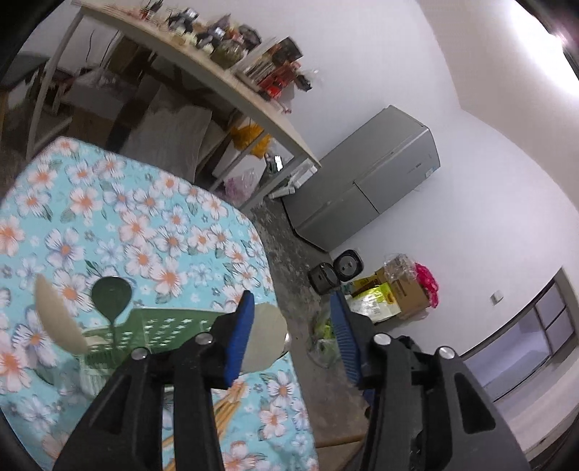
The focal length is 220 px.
How far away does the spot at x=342, y=163 sit from the point where this was shot? Tell me briefly.
=> 2.01 m from the camera.
How far away does the spot at x=359, y=103 sit from the point where this was shot? Tell me briefly.
=> It's roughly 1.82 m from the lens.
So how far away from us is the spot at x=326, y=362 in this picture? Tell me briefly.
=> Maybe 1.26 m.
